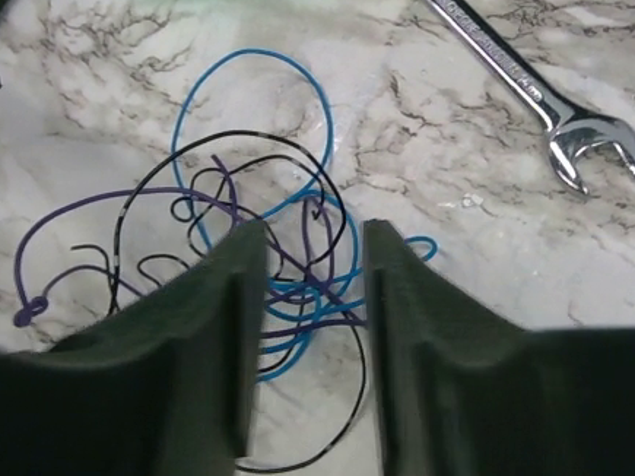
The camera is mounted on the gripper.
The left/right displacement of the small spanner relative to the tool tip is 89 mm to the right.
The forward offset of the small spanner from the gripper's fingertips along the approach axis is 54 mm.
